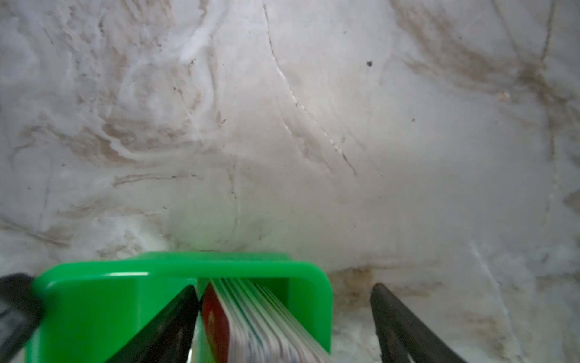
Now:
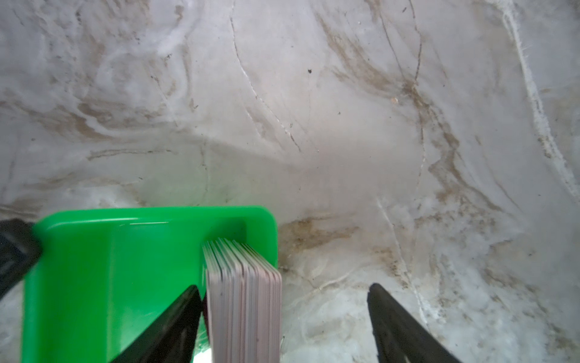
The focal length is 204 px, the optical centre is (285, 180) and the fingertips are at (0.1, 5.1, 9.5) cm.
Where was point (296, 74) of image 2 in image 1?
[350, 70]
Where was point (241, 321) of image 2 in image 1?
out of view
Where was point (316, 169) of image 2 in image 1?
[378, 199]
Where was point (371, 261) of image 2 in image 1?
[462, 333]
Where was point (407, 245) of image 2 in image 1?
[524, 316]
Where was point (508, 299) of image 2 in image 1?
out of view
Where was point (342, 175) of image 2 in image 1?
[417, 209]
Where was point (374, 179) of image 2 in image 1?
[468, 214]
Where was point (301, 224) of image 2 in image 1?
[356, 274]
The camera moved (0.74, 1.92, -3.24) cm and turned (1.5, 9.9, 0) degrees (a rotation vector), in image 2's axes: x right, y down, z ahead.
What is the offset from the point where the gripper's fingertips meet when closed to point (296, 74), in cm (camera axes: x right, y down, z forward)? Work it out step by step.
In image 1: (350, 70)
Lens distortion: small
Corrected for the turn = (350, 70) rotated by (-1.5, -9.9, 0) degrees = (312, 81)
Shift in x = 312 - 296 = 16 px
Pixels from centre = 312 - 285 = 27 px
Depth = (focal length * move right - pixels from centre * move ahead) / shift = (204 * 0.74 - 27 * (-3.24)) / 16 = (150.96 - (-87.48)) / 16 = 238.44 / 16 = 14.9 cm
Right of the camera: about 0.8 cm
Down from the camera: about -7.2 cm
Offset = (right, down, depth) - fingertips = (0.8, -7.2, 14.9) - (0.1, 5.1, 9.5) = (0.7, -12.3, 5.4) cm
Would closing now pinch that exact spot? no
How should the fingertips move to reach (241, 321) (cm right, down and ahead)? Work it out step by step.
In image 1: out of view, so can't triangulate
Estimated depth: about 7.1 cm
Right of the camera: about -1.5 cm
Down from the camera: about 4.6 cm
Offset = (right, down, depth) - fingertips = (-1.5, 4.6, 7.1) - (0.1, 5.1, 9.5) = (-1.6, -0.5, -2.4) cm
Would closing now pinch that exact spot? maybe
